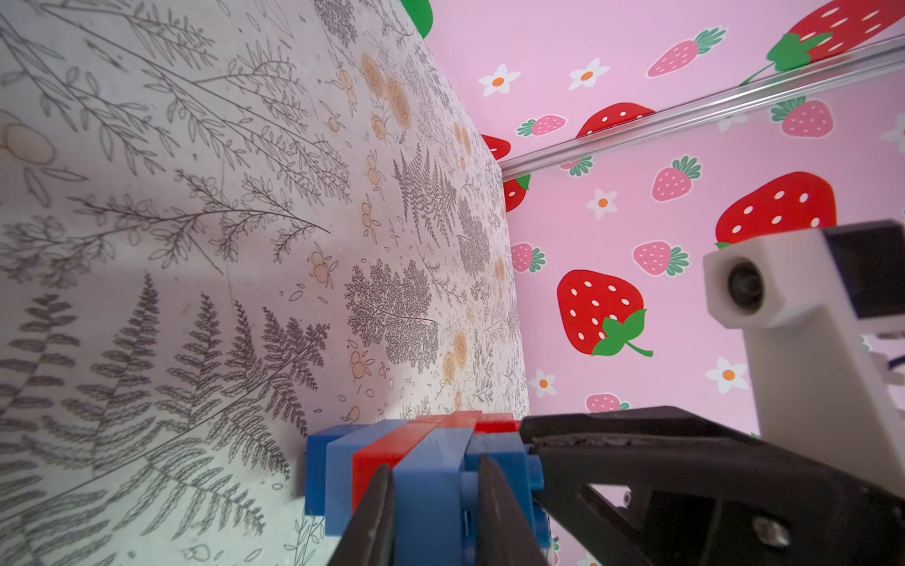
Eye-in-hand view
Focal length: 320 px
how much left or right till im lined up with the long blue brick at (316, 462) 5.8 cm to the left
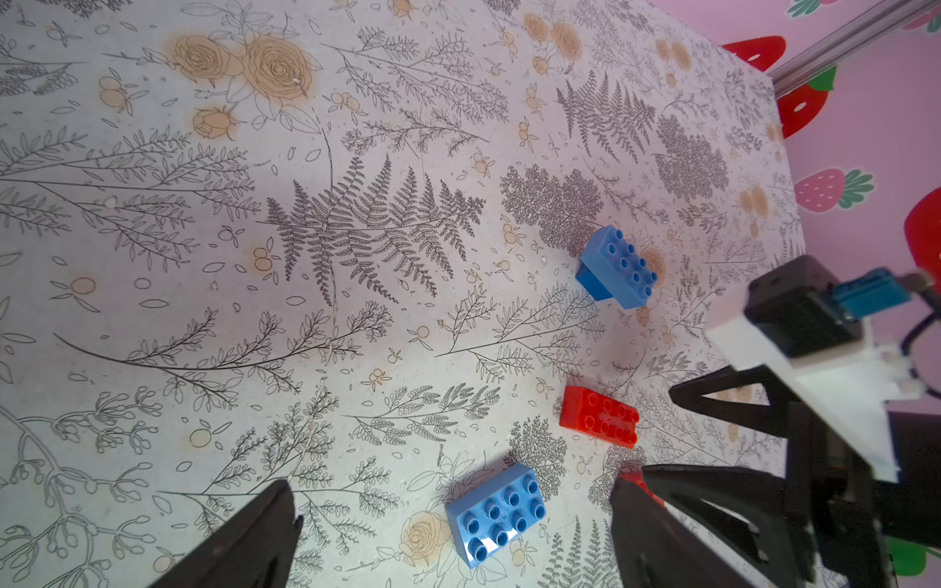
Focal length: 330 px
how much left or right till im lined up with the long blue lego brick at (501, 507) 2.9 cm to the right
